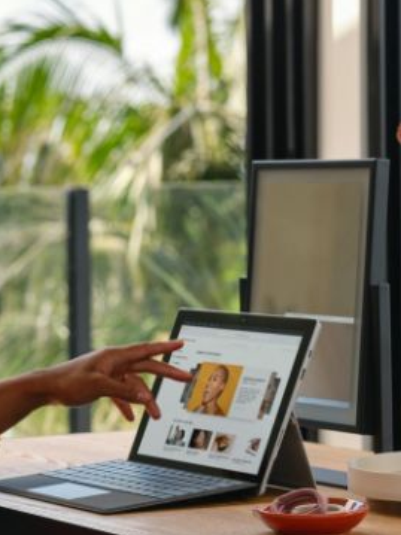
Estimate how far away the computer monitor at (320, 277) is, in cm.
230.7
